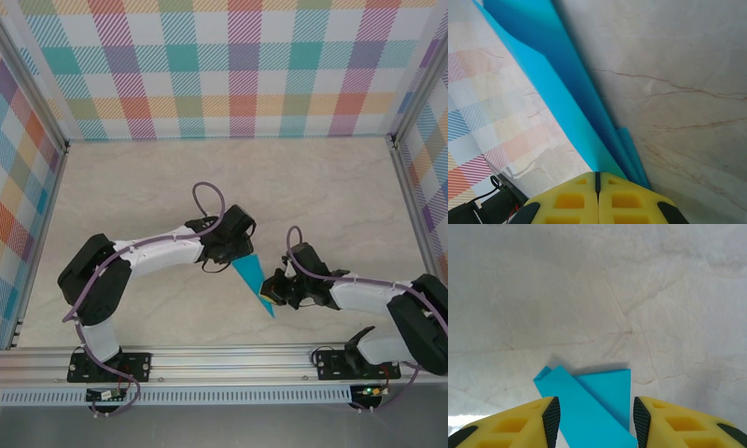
Aligning the claw with the paper plane seen at x=588, y=411 in the gripper's frame takes 6 mm left and 47 mm down.
To be level with the paper plane seen at x=588, y=411, the gripper must still advance 38 mm.
